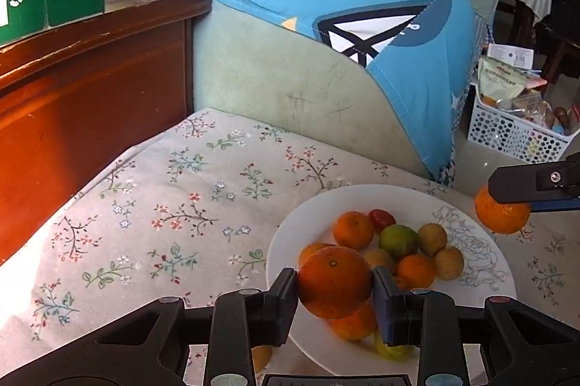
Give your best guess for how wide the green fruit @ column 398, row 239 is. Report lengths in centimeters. 3.1 cm.
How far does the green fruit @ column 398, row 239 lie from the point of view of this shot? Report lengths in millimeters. 287 mm.
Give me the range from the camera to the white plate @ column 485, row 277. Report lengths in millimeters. 289 mm.
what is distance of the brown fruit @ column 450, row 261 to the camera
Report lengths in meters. 0.277 m.
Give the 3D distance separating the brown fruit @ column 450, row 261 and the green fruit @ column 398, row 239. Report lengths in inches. 1.8 in.
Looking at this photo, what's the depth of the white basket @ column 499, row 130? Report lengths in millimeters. 1167 mm.
